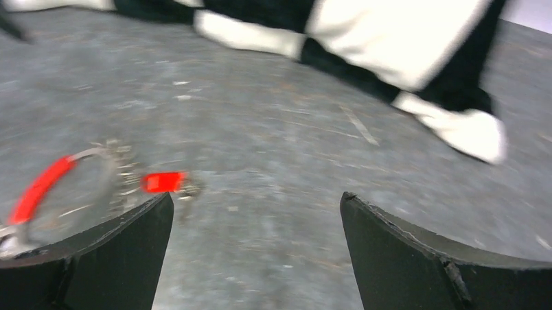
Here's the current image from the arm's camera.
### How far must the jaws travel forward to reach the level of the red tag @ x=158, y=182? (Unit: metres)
About 0.104 m, forward only.

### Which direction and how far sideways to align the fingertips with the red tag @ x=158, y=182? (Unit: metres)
From here, 0.105 m to the left.

